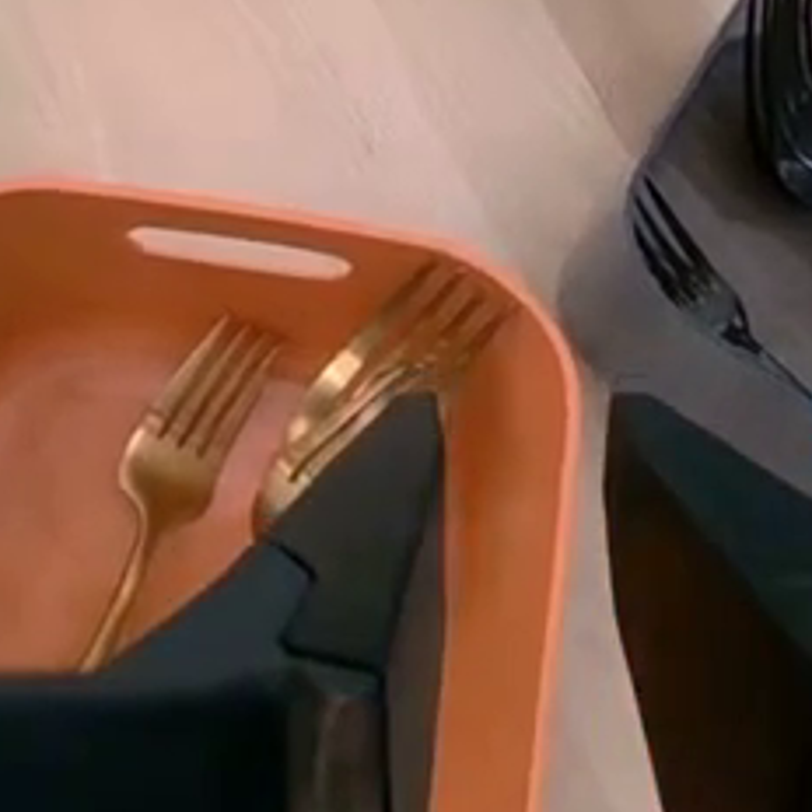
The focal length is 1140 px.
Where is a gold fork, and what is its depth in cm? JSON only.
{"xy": [194, 421], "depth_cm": 28.6}
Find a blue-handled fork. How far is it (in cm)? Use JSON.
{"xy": [799, 141], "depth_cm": 31.9}
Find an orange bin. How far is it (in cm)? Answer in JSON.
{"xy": [40, 292], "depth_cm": 26.4}
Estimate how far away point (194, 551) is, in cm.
28.2
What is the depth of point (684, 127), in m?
0.335
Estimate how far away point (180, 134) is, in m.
0.311
